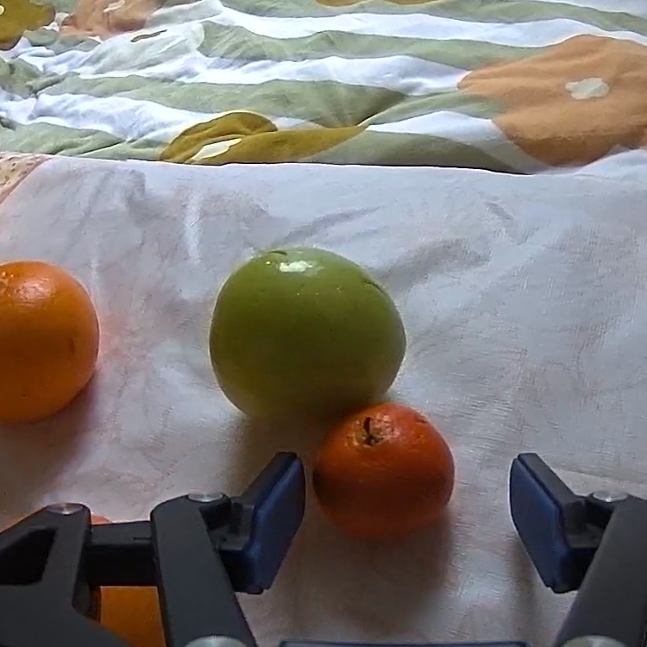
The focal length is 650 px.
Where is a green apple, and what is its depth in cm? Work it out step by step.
Location: (305, 331)
Endpoints: (210, 332), (404, 332)
Span in the image = 404 - 210 = 194 px
Actual span ≈ 5.4 cm
Depth = focal length × actual span / span in the image = 650 × 5.4 / 194 = 18.1 cm
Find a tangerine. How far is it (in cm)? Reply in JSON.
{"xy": [22, 327], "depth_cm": 18.2}
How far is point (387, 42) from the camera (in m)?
0.801
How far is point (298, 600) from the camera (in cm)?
15.6
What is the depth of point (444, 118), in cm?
63.9
